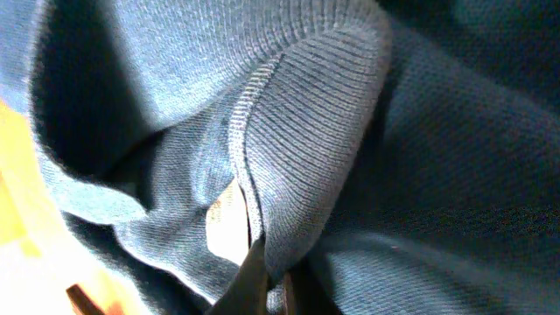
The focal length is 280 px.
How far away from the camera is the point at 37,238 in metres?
0.67

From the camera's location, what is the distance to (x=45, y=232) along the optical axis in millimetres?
574

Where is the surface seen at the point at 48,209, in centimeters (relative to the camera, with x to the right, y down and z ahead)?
(-39.5, 9.2, 48.6)

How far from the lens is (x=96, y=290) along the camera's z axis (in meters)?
0.46

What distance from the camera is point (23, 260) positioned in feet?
2.57

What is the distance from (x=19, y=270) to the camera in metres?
0.79

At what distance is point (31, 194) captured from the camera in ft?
1.76

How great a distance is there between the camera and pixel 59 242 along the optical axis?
520 millimetres

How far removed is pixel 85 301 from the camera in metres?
0.52

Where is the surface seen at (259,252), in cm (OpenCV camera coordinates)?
(-0.5, 2.7, 8.0)

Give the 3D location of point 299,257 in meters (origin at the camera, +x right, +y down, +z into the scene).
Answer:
(0.006, 0.029, 0.082)

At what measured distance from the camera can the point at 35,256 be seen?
0.80m
